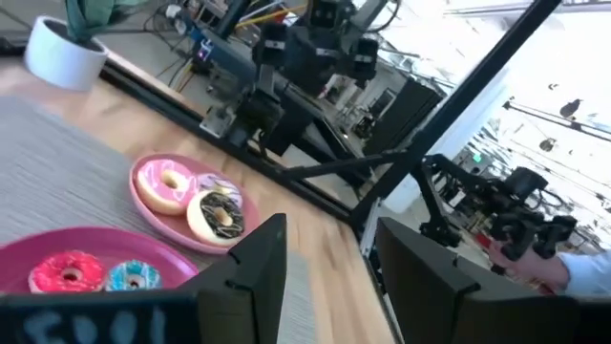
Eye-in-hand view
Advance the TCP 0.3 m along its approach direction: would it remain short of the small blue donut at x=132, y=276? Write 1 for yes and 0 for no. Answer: 0
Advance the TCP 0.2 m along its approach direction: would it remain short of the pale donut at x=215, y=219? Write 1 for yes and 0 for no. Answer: 1
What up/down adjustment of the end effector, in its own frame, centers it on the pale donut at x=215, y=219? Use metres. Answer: In gripper coordinates, the vertical correction needed to align with the pale donut at x=215, y=219 is 0.135 m down.
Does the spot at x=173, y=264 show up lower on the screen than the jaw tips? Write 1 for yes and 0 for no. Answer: 1.
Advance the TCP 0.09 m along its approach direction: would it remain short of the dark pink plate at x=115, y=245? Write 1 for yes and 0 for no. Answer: 1
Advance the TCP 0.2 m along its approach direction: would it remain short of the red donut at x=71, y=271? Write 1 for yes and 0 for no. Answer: 0
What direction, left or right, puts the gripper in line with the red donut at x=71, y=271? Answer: Aligning the TCP with the red donut at x=71, y=271 requires a shift to the left.
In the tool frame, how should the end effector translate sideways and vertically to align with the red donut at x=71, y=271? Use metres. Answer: To line the gripper up with the red donut at x=71, y=271 in its own frame, it should move 0.212 m to the left and 0.110 m down.
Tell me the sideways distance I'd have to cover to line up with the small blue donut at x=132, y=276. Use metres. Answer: Measured sideways from the fingers, the position of the small blue donut at x=132, y=276 is 0.176 m to the left.
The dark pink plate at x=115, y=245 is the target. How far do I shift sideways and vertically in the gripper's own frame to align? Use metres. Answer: In the gripper's own frame, pointing the fingers straight at the dark pink plate at x=115, y=245 calls for a shift of 0.206 m to the left and 0.117 m down.
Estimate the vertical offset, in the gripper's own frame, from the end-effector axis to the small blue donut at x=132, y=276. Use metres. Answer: The TCP, moving up or down in gripper coordinates to center on the small blue donut at x=132, y=276, needs to go 0.133 m down.
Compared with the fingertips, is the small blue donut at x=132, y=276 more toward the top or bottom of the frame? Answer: The small blue donut at x=132, y=276 is nearer the bottom of the frame than the fingertips.
